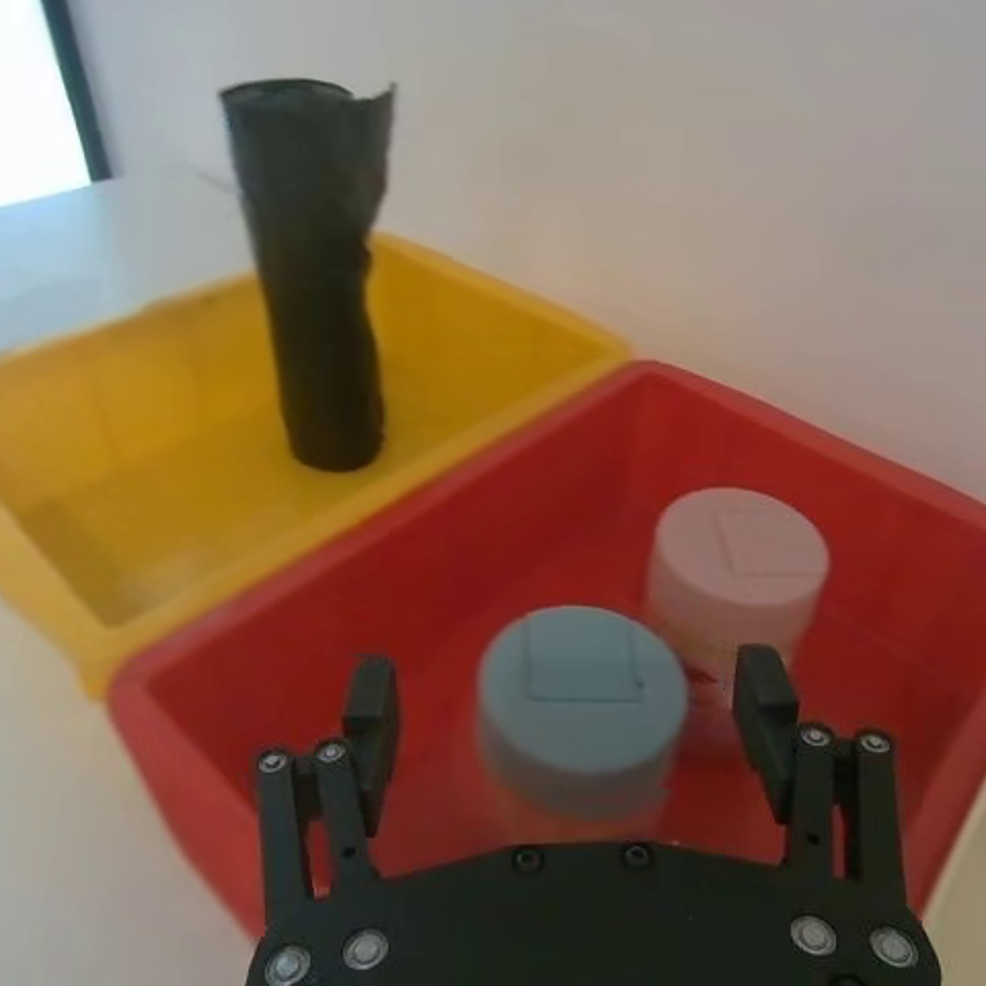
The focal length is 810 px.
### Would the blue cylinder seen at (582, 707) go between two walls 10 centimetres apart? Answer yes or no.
yes

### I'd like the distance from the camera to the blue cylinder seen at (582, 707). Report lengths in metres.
0.187

